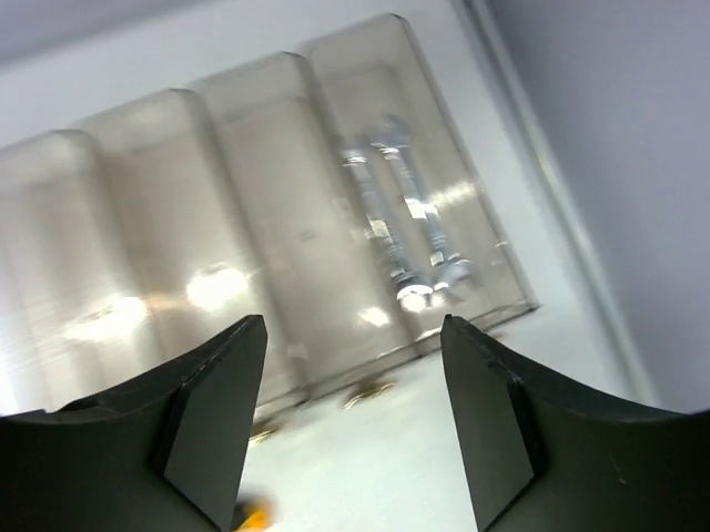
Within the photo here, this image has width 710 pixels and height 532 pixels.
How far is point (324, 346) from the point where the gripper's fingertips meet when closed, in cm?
18.9

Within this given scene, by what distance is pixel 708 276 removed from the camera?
283 mm

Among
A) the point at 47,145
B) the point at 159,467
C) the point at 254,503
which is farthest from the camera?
the point at 47,145

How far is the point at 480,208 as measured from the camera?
1.135 ft

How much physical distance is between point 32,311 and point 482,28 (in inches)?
17.27

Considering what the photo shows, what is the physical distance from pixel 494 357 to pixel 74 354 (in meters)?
0.337

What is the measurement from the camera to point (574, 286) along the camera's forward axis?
347 mm

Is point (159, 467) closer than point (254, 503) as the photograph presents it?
Yes

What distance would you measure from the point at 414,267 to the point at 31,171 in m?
0.314

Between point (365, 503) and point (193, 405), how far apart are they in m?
0.280

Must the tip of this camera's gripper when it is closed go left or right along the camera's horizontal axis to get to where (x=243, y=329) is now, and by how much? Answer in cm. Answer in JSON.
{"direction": "left", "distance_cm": 3.1}

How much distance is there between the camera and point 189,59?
362mm

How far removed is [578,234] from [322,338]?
0.231 m

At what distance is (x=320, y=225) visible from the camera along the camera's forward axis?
344mm

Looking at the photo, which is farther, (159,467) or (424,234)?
(424,234)

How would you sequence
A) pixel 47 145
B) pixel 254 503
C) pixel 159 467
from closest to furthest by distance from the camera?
1. pixel 159 467
2. pixel 254 503
3. pixel 47 145

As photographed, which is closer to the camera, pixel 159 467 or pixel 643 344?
pixel 159 467

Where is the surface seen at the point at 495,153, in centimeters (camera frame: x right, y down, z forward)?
(11.8, -9.0, 35.6)

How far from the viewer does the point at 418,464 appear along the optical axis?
12.74 inches

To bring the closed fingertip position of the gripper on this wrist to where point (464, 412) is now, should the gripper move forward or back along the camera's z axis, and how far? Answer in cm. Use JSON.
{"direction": "back", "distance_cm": 3.1}

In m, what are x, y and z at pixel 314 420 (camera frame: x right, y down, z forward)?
(-0.027, 0.117, 0.326)

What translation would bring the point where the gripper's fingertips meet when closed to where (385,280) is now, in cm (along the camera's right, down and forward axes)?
(2.6, -0.8, 19.0)

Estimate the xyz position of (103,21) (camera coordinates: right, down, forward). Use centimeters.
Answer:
(-20.9, -20.6, 36.6)

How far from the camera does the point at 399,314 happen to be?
1.102 feet

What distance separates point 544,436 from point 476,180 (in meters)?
0.306

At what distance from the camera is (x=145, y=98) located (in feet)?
1.167

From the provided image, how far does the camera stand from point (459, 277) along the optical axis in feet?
1.105
